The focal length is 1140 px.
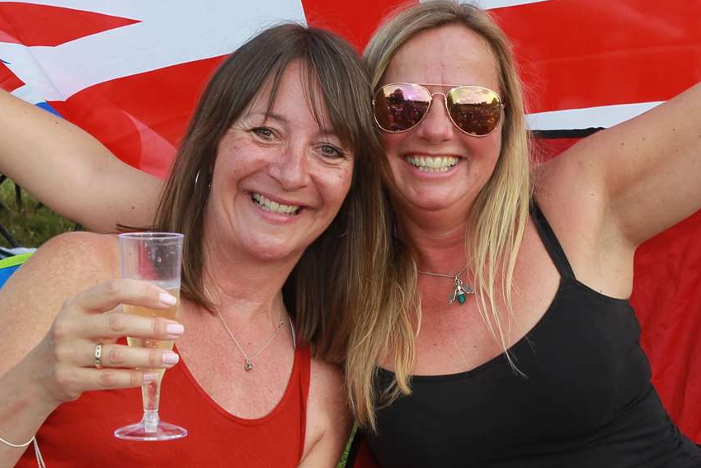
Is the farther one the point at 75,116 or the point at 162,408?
the point at 75,116

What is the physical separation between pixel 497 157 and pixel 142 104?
1.05m

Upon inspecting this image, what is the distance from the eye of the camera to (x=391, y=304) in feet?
7.24

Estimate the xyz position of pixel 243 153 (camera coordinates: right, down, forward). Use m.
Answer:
(-0.19, -0.14, 2.04)

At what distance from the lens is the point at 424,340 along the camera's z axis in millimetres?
2194

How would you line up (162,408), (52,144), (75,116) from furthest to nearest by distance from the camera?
1. (75,116)
2. (52,144)
3. (162,408)

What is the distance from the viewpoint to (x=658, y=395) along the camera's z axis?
250cm

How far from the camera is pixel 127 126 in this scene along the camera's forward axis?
9.53 feet

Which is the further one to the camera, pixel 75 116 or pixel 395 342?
pixel 75 116

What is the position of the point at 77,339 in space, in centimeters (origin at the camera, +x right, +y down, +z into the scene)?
(-36, 14, 153)

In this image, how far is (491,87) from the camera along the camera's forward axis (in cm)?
228

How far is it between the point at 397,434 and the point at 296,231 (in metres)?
0.42

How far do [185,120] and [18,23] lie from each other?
1.54 feet

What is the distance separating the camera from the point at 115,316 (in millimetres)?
1508

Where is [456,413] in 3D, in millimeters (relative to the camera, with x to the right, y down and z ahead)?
(195, 328, 2105)

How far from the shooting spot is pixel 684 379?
2.71m

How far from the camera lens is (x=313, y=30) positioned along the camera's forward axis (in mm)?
2169

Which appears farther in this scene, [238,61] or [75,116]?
[75,116]

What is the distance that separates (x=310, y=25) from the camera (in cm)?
276

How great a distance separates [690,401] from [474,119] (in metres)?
0.98

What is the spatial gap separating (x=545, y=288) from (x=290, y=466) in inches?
23.2

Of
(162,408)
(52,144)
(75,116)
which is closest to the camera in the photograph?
(162,408)

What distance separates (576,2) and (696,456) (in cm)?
116
